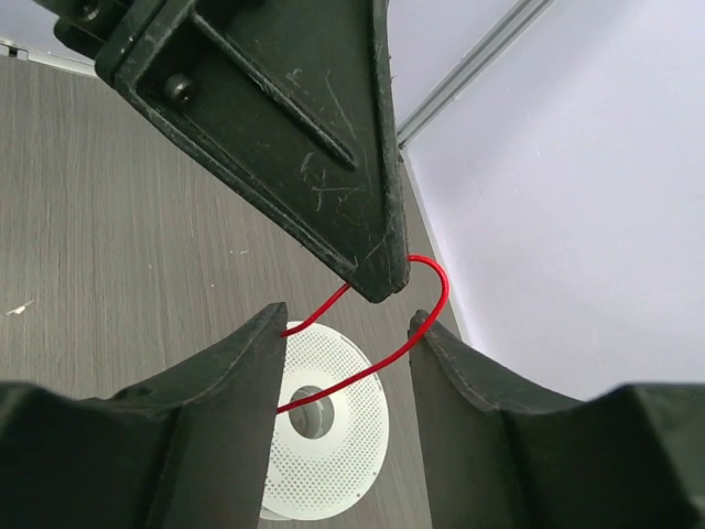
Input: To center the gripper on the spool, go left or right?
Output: Should be left.
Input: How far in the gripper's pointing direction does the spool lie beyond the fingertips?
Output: Approx. 6.1 cm.
